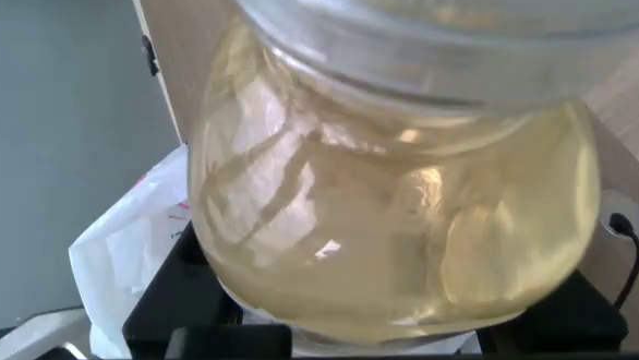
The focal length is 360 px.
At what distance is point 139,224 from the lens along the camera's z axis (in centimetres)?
23.2

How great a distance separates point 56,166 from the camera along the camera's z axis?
0.99 metres

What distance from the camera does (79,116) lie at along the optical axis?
108.8 cm

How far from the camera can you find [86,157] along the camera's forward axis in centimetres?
102.6

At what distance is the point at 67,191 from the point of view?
96.5 cm

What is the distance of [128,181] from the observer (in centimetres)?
101.6

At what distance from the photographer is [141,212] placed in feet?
0.76

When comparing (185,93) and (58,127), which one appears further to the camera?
(58,127)

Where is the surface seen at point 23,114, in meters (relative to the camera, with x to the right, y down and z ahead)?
(-0.906, -0.201, 1.058)

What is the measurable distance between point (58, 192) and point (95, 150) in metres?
0.16

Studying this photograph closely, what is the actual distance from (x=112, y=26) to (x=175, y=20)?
114.5cm

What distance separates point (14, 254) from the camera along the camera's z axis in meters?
0.86

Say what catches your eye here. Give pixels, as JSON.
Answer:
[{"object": "bag", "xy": [131, 249]}]

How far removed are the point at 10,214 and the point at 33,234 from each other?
88 mm

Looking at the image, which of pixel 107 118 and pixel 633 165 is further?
pixel 107 118

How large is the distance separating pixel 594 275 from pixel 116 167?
1.10 m

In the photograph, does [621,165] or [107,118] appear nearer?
[621,165]

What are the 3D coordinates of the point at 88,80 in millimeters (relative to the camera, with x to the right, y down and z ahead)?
(-773, -334, 1162)
